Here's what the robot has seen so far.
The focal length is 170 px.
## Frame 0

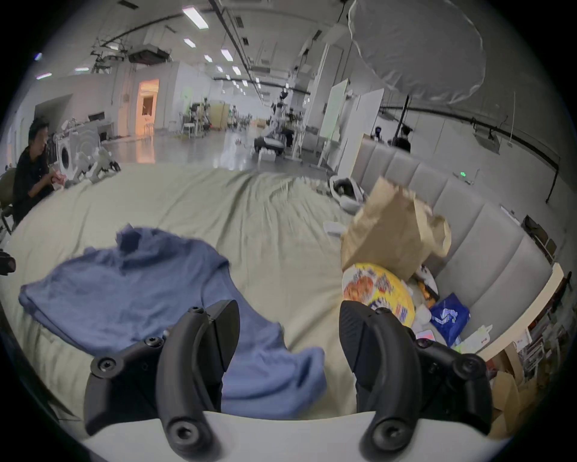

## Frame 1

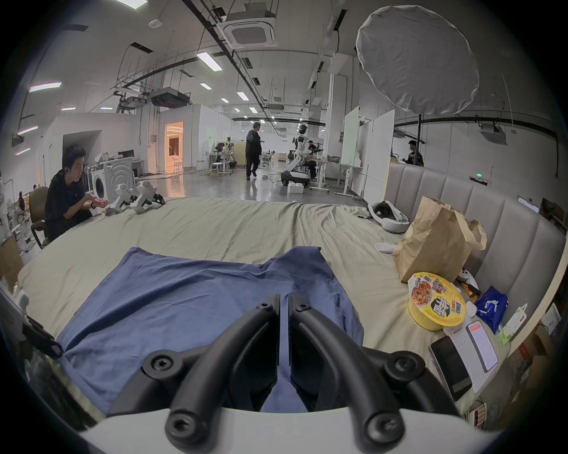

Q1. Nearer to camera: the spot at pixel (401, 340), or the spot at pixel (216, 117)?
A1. The spot at pixel (401, 340)

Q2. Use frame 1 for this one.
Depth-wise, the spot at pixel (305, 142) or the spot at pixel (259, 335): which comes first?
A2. The spot at pixel (259, 335)

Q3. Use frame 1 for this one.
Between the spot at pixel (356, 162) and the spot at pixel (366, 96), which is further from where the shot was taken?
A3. The spot at pixel (366, 96)

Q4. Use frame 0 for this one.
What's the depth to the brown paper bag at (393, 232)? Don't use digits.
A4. Thirty-three centimetres

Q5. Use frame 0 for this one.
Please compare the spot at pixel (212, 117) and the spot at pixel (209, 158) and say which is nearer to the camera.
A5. The spot at pixel (209, 158)

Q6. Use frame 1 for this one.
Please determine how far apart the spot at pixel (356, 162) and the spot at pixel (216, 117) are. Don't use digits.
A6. Six hundred twenty-eight centimetres

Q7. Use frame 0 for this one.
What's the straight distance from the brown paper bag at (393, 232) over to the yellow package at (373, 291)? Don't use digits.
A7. Thirteen centimetres

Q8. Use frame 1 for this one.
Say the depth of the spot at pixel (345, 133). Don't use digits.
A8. Three hundred seventy-nine centimetres

